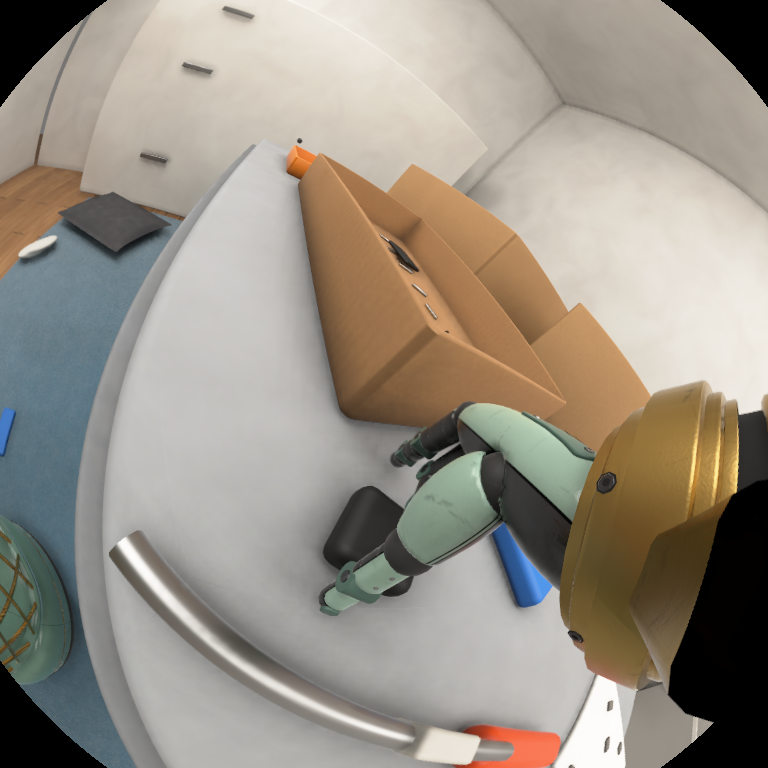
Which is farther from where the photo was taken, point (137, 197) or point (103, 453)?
point (137, 197)

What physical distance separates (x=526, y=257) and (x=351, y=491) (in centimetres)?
63.6

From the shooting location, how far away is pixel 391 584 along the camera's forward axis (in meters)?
0.083

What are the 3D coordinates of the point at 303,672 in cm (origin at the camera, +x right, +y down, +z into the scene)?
(-3.5, 12.6, 7.5)

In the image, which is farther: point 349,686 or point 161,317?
point 161,317

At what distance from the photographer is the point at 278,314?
21.3cm

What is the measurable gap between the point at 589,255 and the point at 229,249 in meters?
1.888

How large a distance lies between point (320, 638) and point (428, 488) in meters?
0.097

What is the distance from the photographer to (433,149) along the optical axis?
145.3 centimetres

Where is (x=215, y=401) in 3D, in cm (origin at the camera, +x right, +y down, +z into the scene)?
(-9.1, 0.9, 13.6)

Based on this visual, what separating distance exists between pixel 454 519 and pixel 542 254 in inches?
79.47

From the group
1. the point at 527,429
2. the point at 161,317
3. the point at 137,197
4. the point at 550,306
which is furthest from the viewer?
the point at 137,197

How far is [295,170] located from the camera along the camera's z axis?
520mm

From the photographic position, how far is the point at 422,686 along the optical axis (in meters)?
0.093

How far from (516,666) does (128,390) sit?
32.4 cm

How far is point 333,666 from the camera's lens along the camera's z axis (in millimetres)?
84

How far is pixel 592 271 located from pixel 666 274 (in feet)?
1.572

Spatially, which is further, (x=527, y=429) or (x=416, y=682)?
(x=416, y=682)

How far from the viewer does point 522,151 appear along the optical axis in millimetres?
1695

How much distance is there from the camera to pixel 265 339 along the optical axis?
188 mm

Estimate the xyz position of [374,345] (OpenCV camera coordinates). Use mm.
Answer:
(-6, -24, 174)

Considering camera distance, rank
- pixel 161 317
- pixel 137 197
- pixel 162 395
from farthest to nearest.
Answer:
1. pixel 137 197
2. pixel 161 317
3. pixel 162 395

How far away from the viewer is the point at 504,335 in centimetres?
43.9
